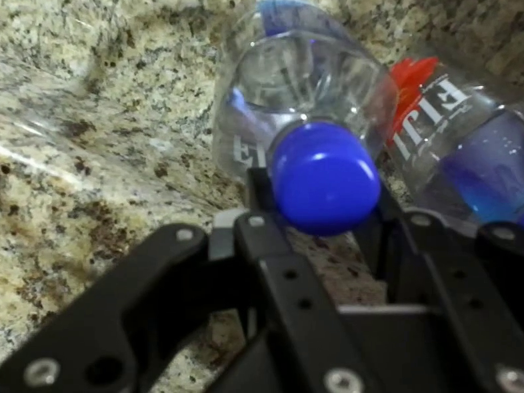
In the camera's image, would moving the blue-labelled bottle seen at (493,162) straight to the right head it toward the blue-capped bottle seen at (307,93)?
no
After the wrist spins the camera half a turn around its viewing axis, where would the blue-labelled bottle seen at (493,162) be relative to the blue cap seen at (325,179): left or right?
left
